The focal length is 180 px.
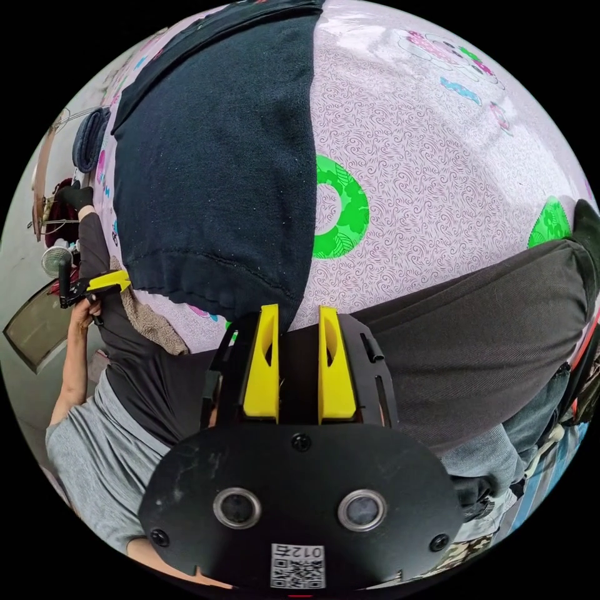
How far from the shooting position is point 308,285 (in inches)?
14.61

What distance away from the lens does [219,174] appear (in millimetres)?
280

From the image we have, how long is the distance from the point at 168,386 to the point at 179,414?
0.127 m

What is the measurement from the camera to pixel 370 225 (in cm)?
27.2

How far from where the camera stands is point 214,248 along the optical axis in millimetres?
388

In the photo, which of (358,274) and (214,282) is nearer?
(358,274)

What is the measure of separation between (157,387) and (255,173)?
2.686ft

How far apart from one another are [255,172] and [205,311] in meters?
0.433

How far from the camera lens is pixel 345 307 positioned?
0.361 meters

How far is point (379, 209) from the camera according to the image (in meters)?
0.254

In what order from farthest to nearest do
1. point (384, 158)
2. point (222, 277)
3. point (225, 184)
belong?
1. point (222, 277)
2. point (225, 184)
3. point (384, 158)

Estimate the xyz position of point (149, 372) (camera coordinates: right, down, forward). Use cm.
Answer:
(-64.8, 28.7, 58.7)

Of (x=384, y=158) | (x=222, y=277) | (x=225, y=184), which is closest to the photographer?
(x=384, y=158)

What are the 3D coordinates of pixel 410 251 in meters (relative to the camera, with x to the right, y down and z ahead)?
(0.200, -0.098, 0.265)

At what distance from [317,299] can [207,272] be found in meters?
0.300

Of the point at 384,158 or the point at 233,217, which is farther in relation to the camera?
the point at 233,217

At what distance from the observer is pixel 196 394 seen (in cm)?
47.3

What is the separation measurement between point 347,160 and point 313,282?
0.243 meters

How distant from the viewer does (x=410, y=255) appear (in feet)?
0.875

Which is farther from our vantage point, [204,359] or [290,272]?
[204,359]

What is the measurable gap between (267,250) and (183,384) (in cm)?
54.3

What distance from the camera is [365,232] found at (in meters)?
0.280

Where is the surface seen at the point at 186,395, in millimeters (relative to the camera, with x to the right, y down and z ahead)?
(-376, 301, 491)
